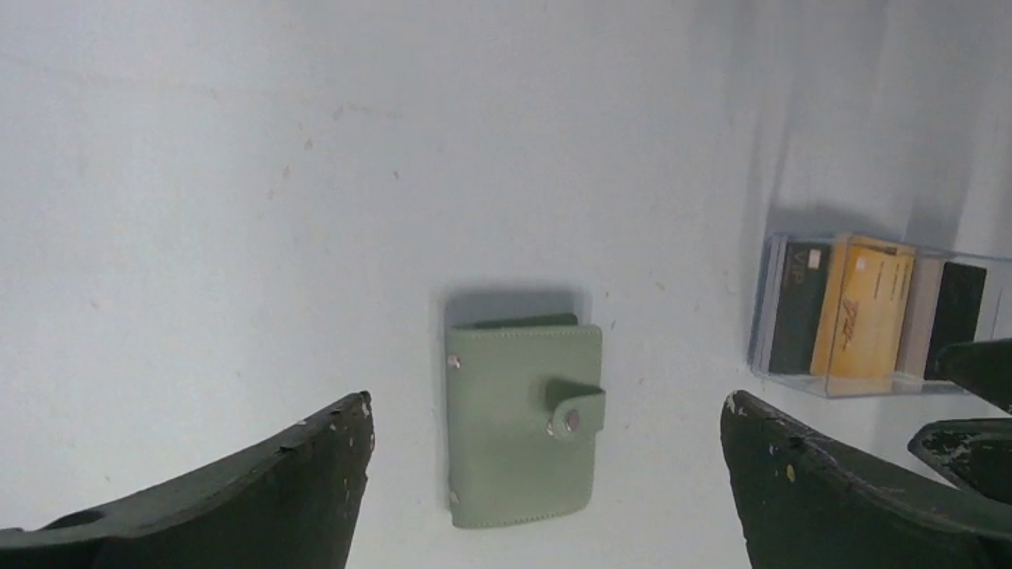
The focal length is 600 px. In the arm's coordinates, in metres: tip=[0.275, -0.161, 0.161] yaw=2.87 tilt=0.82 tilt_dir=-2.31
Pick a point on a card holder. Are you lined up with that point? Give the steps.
Card holder: at (524, 394)
Where the gripper would land if lowered vertically: (408, 330)
Gap right in the image: about 0.054 m
Gap up in the image: about -0.035 m
Image right, in the arm's axes = (cos(yaw), sin(yaw)) = (cos(2.87), sin(2.87)) = (-0.963, 0.268)
Image up, in the arm's axes = (-sin(yaw), cos(yaw)) = (-0.268, -0.963)
Move = gap right * image right + gap up * image up = 0.054 * (-0.963, 0.268) + (-0.035) * (-0.268, -0.963) = (-0.043, 0.048) m
Goal = tip + move = (0.275, -0.161) + (-0.043, 0.048) = (0.232, -0.113) m
Length of the move = sqrt((-0.043)^2 + 0.048^2) = 0.064 m
Lined up (within 0.02 m)? 0.064 >= 0.02, so no
